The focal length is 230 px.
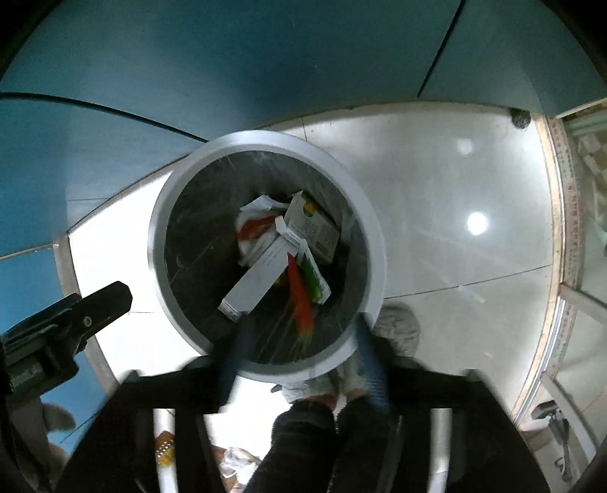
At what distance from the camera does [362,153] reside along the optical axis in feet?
1.133

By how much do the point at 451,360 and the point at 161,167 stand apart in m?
0.708

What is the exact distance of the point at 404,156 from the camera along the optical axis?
332mm

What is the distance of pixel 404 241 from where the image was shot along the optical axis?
0.364 metres

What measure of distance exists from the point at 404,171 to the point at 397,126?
79mm

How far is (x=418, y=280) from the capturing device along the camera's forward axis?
1.219ft

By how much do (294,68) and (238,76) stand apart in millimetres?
55

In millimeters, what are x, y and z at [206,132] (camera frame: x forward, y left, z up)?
(287, 143, 184)

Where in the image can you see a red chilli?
(299, 299)

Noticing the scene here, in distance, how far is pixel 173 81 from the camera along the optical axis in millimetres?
140

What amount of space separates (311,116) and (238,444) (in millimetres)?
930

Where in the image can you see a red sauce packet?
(254, 227)

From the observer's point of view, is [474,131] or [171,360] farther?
[171,360]

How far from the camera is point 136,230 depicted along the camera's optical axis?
479mm

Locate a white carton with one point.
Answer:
(258,280)

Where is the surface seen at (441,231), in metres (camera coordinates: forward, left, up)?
(0.345, -0.233, 0.043)

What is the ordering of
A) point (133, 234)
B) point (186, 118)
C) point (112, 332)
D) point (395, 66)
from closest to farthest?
1. point (395, 66)
2. point (186, 118)
3. point (133, 234)
4. point (112, 332)

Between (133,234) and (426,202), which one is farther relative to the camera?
(133,234)

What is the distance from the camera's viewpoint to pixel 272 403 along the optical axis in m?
0.486

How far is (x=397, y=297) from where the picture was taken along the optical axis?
0.386 meters

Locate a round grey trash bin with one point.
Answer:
(371, 242)
